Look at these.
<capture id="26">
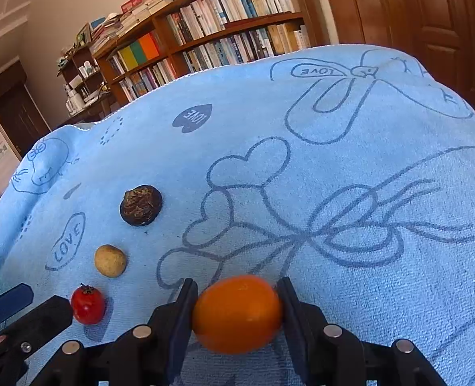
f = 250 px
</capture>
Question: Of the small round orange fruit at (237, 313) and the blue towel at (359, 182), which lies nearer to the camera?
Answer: small round orange fruit

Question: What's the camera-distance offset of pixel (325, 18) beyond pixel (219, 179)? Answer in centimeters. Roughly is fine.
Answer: 70

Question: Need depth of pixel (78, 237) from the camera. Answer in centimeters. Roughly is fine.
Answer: 23

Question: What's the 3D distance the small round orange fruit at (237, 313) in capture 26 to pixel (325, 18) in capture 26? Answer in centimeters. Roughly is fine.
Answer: 128

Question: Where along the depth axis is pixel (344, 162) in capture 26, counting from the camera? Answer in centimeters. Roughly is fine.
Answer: 18

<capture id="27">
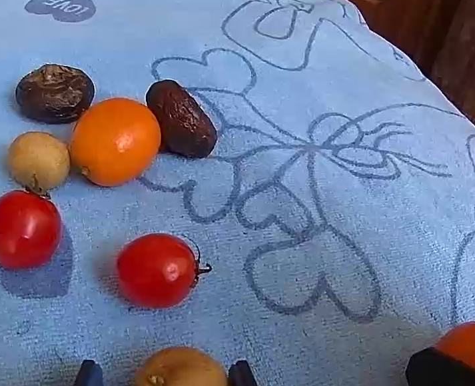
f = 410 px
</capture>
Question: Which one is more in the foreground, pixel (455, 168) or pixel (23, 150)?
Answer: pixel (23, 150)

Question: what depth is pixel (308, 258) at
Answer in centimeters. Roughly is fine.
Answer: 17

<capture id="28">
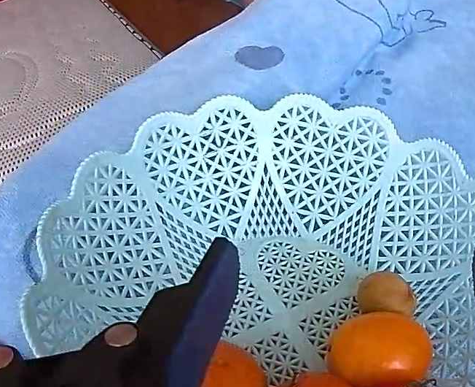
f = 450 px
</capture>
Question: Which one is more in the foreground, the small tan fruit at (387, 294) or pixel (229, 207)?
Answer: small tan fruit at (387, 294)

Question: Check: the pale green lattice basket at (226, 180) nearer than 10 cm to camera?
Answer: No.

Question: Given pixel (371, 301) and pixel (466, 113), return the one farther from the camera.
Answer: pixel (466, 113)

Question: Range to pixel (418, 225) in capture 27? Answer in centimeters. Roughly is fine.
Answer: 21

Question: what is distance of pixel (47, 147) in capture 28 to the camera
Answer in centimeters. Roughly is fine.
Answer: 26

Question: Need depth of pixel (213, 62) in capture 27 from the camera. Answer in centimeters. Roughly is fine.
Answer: 28

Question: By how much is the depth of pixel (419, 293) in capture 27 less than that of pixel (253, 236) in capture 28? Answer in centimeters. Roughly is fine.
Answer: 7

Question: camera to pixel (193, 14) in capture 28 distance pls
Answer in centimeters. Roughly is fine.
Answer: 256

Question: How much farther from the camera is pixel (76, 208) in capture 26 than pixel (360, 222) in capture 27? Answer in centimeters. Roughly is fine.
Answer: 7

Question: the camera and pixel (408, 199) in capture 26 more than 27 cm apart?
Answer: No.

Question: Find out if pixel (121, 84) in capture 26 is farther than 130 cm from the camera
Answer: Yes.

